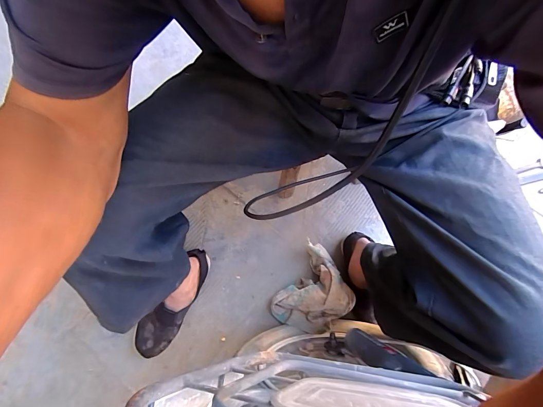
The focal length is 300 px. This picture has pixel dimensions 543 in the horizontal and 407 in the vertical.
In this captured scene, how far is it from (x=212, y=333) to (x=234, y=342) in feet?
0.186

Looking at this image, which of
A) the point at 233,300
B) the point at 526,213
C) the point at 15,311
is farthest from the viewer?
the point at 233,300

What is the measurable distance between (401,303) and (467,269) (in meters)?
0.136

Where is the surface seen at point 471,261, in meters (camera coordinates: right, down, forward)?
(0.223, 0.065, 0.335)

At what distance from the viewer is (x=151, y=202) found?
1.084 feet

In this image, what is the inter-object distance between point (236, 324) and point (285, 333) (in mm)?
127

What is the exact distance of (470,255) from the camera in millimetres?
337

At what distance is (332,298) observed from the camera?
2.145 ft

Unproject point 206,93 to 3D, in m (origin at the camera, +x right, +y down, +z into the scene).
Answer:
(-0.080, -0.135, 0.369)

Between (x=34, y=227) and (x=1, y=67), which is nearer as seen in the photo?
(x=34, y=227)

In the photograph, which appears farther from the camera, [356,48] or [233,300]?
[233,300]

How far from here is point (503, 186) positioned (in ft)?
1.167

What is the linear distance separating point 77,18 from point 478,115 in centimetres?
45.5

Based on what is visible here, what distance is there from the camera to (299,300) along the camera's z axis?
0.672 meters

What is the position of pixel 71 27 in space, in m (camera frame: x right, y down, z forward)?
(-0.132, -0.116, 0.197)

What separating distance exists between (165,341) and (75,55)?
2.068ft

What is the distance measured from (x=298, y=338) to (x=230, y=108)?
0.502m

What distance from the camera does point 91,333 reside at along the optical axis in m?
0.696

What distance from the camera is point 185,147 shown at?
1.145 feet

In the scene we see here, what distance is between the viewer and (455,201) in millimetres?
367

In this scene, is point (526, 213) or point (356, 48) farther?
point (526, 213)

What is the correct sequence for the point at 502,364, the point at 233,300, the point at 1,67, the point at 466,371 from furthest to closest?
the point at 1,67 > the point at 233,300 > the point at 466,371 > the point at 502,364

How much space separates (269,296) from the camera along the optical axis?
74.1 cm
